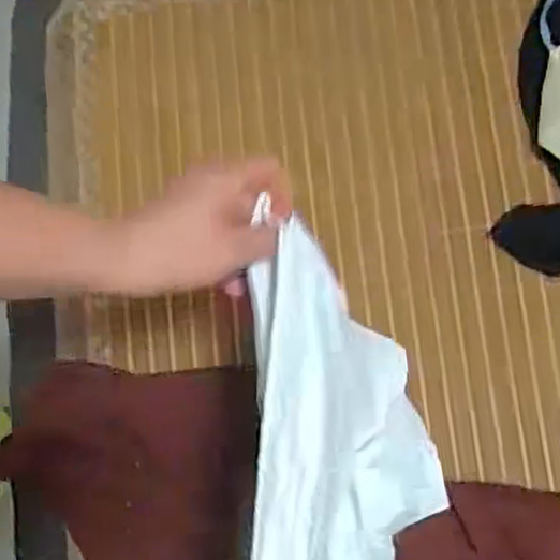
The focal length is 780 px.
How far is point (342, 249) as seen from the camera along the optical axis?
2.565 ft

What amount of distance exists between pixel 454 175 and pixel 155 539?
0.431 meters

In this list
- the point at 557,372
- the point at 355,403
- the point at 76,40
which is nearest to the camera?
the point at 355,403

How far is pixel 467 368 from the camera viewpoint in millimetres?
745

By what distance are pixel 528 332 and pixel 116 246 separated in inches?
17.49

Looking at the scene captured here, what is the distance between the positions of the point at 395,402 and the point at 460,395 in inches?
6.25

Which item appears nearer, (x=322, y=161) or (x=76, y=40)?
(x=322, y=161)

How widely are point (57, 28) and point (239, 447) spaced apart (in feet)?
1.541

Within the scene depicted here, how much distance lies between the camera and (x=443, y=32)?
724 mm

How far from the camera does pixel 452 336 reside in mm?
754

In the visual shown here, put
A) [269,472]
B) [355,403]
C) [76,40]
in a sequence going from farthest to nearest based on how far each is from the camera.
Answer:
[76,40]
[355,403]
[269,472]

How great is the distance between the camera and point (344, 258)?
2.569 ft

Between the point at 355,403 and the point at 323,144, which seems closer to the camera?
the point at 355,403

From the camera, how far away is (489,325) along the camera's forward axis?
0.742m

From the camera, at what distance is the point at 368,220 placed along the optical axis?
2.532 feet

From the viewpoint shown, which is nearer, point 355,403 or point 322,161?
point 355,403

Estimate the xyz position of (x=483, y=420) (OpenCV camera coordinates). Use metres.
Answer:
(0.197, 0.135, 0.736)

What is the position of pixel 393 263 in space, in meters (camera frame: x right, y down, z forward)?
(0.111, -0.015, 0.771)

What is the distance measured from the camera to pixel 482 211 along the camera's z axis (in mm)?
742

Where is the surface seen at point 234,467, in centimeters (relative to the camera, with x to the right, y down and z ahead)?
(-4.1, 16.6, 68.0)

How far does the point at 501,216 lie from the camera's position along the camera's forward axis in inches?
28.98

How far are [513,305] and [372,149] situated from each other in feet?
0.648

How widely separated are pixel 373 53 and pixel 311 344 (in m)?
0.359
